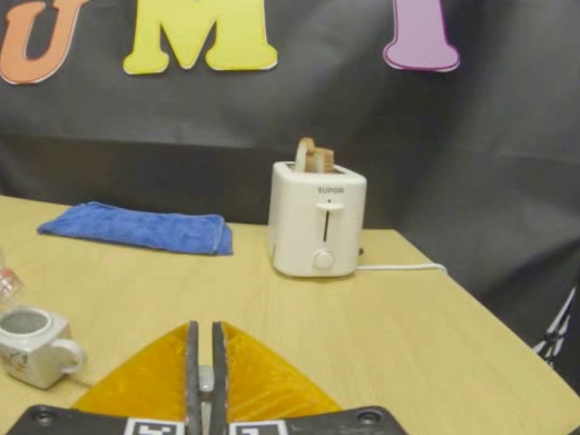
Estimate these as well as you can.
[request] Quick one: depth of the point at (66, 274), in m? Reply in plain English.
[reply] Relative to the camera, the point at (66, 274) sits at a depth of 0.420 metres.
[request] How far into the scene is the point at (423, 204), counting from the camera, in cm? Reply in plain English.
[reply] The camera sees the point at (423, 204) at a depth of 69.3 centimetres.
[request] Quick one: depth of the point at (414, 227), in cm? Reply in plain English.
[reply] The estimated depth of the point at (414, 227) from the camera is 71.5 centimetres.
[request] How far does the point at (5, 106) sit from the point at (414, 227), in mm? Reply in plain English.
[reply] Between the point at (414, 227) and the point at (5, 106), the distance is 1092 millimetres.
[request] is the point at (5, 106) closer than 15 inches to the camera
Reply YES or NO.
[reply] NO
